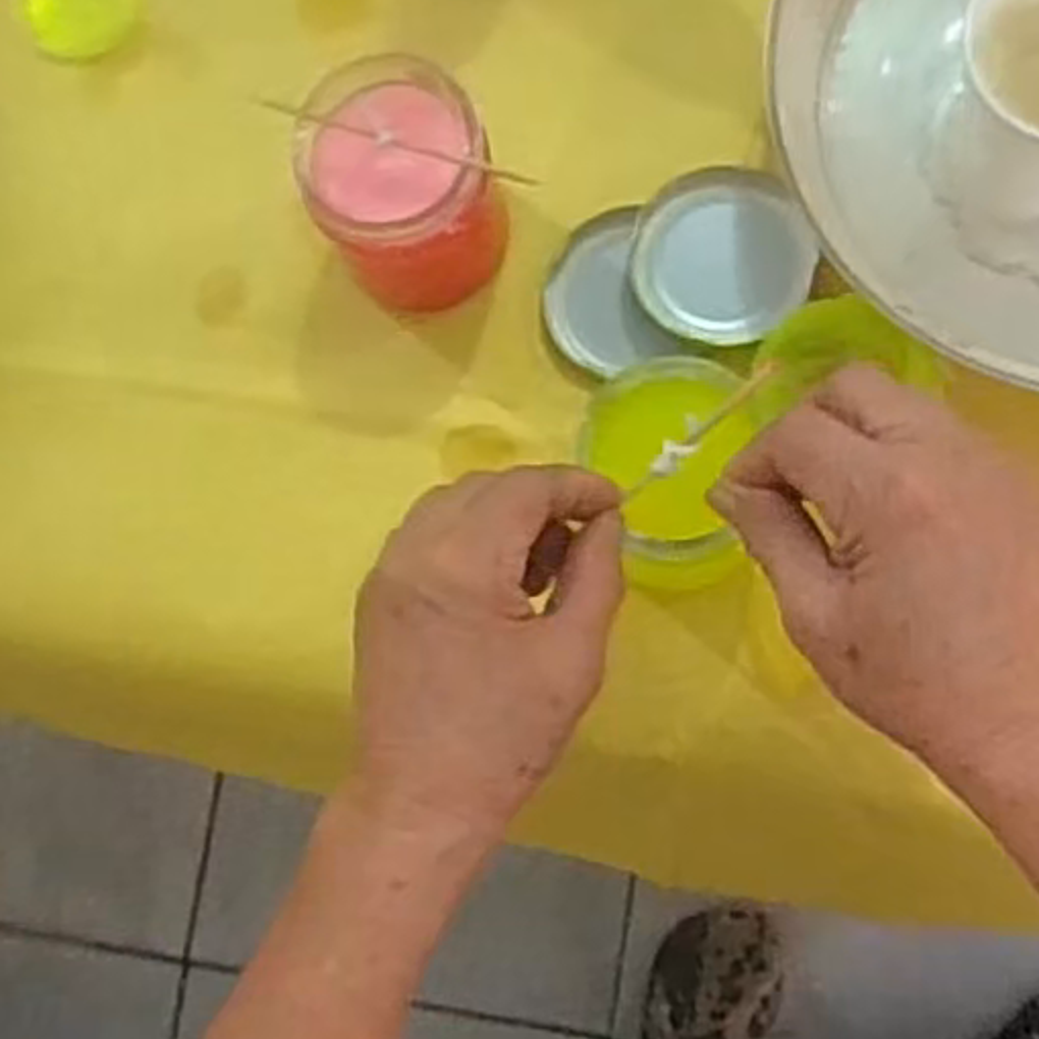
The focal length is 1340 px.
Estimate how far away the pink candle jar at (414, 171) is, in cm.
49.3
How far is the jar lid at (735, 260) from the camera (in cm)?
50.7
